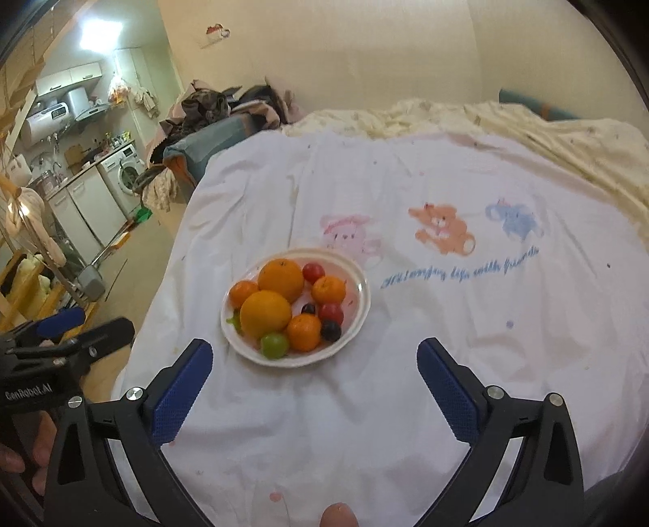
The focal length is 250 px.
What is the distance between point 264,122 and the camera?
2.915 feet

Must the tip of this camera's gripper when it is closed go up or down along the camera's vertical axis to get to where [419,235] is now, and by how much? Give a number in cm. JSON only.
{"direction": "up", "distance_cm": 9.1}

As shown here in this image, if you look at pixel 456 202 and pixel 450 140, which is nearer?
pixel 456 202

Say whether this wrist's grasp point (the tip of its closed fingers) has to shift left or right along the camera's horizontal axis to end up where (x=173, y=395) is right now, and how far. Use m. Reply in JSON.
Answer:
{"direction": "left", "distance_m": 0.053}

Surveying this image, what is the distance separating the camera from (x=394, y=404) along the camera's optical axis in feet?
0.687

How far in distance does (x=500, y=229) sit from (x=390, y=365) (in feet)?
1.007

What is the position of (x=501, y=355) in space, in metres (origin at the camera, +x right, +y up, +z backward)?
(0.209, -0.096, -0.210)

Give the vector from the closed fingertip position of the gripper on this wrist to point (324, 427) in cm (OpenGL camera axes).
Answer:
(0.8, -11.7, -8.1)

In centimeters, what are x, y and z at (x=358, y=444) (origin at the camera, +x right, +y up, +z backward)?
(4.0, -15.9, -18.6)

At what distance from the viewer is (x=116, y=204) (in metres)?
1.964

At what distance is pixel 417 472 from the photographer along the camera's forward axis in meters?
0.144

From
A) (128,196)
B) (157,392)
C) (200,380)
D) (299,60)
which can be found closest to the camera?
(157,392)

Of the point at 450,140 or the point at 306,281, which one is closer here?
the point at 306,281

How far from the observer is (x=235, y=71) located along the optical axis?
1.185 metres

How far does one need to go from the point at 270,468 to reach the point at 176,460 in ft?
0.337

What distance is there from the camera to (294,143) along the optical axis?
0.757 metres

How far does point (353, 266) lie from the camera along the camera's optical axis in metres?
0.343

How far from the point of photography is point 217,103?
726 millimetres

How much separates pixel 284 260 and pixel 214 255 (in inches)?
6.27

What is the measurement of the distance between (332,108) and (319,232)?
4.390ft

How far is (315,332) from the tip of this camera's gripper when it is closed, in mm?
145

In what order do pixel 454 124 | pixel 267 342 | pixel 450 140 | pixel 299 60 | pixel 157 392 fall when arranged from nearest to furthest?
pixel 157 392, pixel 267 342, pixel 450 140, pixel 454 124, pixel 299 60

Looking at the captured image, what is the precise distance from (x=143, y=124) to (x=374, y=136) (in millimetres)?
2865

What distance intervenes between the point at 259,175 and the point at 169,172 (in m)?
0.382

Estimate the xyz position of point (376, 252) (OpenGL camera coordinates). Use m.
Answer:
(0.093, 0.026, -0.372)

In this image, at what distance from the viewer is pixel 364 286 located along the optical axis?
0.314 m

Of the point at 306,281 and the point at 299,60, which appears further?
the point at 299,60
